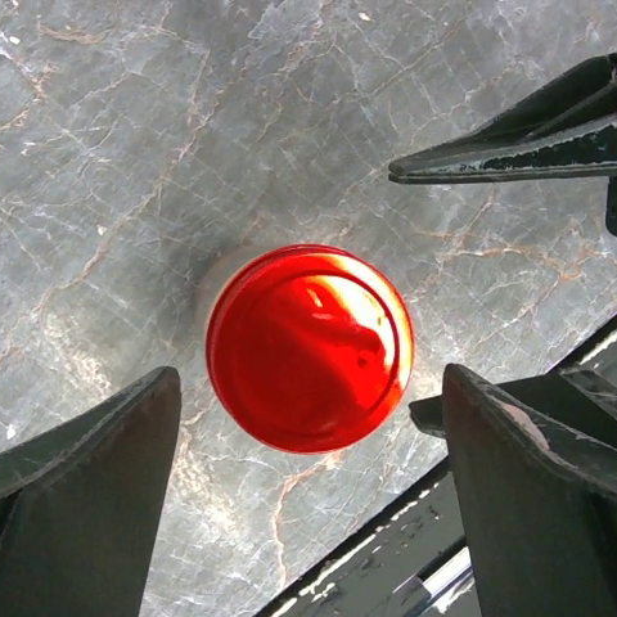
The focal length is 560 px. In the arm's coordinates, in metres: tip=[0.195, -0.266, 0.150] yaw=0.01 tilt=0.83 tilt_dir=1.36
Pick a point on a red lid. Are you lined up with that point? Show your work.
Red lid: at (309, 337)
Spot straight below the gripper: (299, 371)
Gap right in the image ≈ 0.003 m
Gap up in the image ≈ 0.009 m
Image right, in the arm's axes = (cos(yaw), sin(yaw)) = (cos(0.01), sin(0.01)) = (1.000, 0.010)
Image up, in the arm's axes = (-sin(yaw), cos(yaw)) = (-0.010, 1.000)
Move = gap right · image right + gap up · image up = 0.003 · (1.000, 0.010) + 0.009 · (-0.010, 1.000) = (0.003, 0.009) m
New position = tip + move = (0.195, -0.266) + (0.003, 0.009) = (0.198, -0.257) m
Length of the move = √(0.003² + 0.009²) = 0.009 m
Lined up (within 0.02 m)? 0.009 < 0.02, so yes
